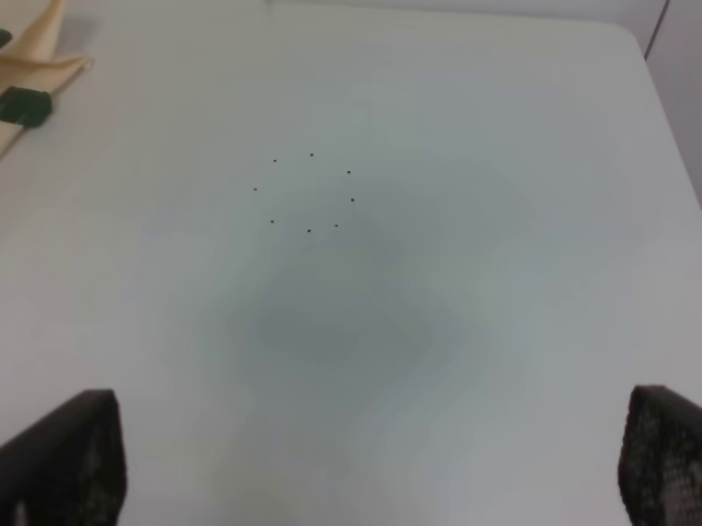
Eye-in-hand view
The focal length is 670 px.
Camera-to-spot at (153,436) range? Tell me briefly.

394 mm.

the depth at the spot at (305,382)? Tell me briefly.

The camera is 419 mm from the spot at (305,382).

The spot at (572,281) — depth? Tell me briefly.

Roughly 477 mm.

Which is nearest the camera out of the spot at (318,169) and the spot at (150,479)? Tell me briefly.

Pretty sure it's the spot at (150,479).

